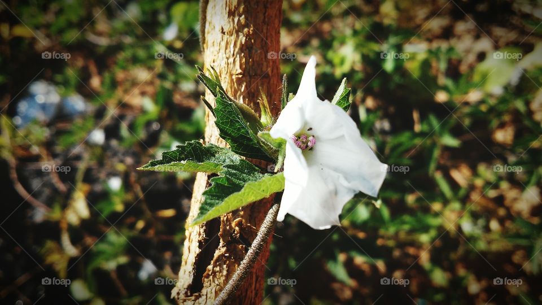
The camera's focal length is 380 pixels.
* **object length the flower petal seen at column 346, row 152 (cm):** 2.9
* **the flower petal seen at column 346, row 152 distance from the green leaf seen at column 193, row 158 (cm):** 4.8
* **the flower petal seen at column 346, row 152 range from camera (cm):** 11.3
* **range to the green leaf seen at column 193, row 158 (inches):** 4.8
